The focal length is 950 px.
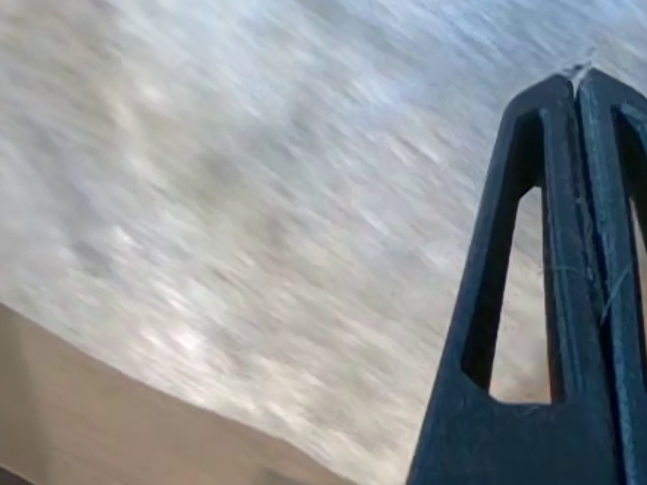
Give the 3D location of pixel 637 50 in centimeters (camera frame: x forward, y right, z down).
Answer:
(15.5, 5.4, -3.3)

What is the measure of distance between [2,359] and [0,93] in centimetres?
31.6

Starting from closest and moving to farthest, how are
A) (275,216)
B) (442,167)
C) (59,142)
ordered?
(442,167), (275,216), (59,142)

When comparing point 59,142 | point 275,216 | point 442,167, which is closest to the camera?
point 442,167

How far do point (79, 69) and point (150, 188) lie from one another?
0.140 ft

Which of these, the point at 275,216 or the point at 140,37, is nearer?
the point at 140,37

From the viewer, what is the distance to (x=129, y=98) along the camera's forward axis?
237mm

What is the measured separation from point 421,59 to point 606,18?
38mm

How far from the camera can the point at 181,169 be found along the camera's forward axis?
25.1 cm

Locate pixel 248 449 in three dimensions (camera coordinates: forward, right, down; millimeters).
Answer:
(497, -34, 102)

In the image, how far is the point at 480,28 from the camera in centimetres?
16.3

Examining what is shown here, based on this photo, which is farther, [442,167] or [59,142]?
[59,142]

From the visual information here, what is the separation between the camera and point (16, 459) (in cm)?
74.8

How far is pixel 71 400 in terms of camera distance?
1.868 feet

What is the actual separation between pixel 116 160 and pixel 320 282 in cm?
6.4

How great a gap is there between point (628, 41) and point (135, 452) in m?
0.494

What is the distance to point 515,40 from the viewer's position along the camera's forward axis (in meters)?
0.161

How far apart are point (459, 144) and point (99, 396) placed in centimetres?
38.3

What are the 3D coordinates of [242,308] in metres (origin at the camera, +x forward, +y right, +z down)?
(0.302, -0.023, 0.020)

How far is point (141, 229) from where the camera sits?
292 millimetres

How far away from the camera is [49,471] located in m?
0.727

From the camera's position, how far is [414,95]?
0.604 ft

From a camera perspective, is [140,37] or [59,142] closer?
[140,37]
